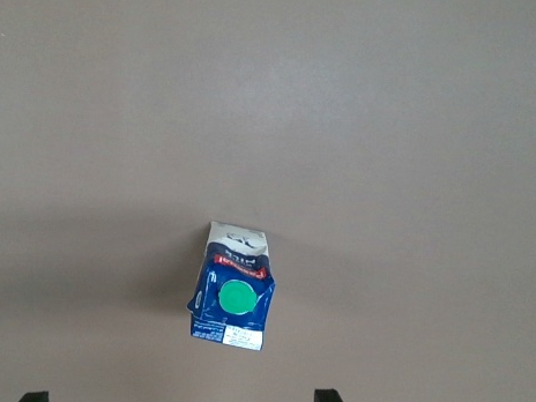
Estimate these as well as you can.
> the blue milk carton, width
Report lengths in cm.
7.3
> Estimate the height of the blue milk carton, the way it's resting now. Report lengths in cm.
20.8
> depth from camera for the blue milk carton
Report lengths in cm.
42.2
